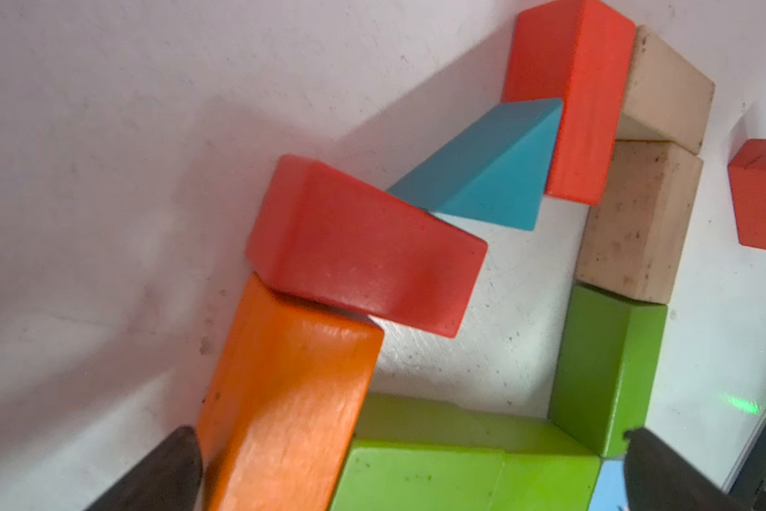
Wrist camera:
Query: Before grasping the small red block located at (570,54), what lateral and vertical alignment move is needed?
[1] 5.1 cm to the left, then 6.9 cm up
[2] 5.1 cm to the right, then 6.9 cm up
[3] 5.1 cm to the right, then 6.9 cm down
[4] 5.1 cm to the left, then 6.9 cm down
Result: 2
Query: Does the end effector have to travel left to line up with the orange brick located at (300,355)?
[1] No
[2] Yes
Result: 2
Query: What's the vertical misalignment between the gripper heading and the orange brick located at (300,355), seen in the wrist cam?
Result: 1.6 cm up.
